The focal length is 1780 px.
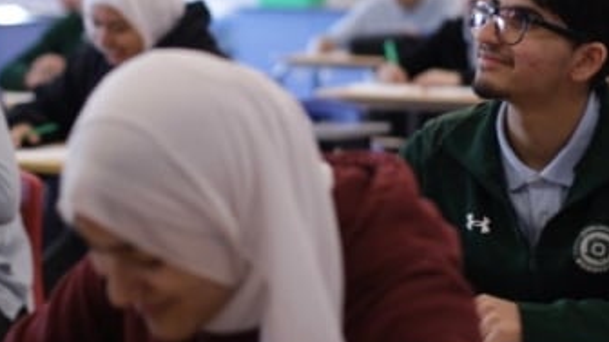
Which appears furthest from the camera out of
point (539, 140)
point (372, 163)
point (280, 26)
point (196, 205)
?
point (280, 26)

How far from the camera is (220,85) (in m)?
1.52

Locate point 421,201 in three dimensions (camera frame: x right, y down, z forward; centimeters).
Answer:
(11, 3, 175)

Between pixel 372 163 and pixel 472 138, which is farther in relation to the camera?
pixel 472 138

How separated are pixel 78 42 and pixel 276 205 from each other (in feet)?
18.8

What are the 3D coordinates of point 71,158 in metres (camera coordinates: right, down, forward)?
(-0.20, -0.01, 1.53)

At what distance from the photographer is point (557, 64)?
260 centimetres

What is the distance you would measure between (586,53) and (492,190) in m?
0.25

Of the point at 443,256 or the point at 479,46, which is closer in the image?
the point at 443,256

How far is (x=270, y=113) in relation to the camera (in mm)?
1544

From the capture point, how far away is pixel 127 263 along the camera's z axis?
156 cm

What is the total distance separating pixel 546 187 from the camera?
102 inches

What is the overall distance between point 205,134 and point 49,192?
14.3 feet

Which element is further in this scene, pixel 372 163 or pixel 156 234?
pixel 372 163

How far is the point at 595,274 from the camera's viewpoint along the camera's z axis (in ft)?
8.36

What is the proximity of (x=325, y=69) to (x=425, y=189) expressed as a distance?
7.79 meters

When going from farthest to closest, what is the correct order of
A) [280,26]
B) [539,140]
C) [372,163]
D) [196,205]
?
[280,26] → [539,140] → [372,163] → [196,205]

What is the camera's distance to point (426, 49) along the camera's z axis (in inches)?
313

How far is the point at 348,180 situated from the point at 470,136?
962 mm

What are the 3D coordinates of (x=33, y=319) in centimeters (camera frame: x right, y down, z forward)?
(-30, 16, 195)

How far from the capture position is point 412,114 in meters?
7.31

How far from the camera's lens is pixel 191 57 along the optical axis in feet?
5.12

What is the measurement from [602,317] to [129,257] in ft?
3.34
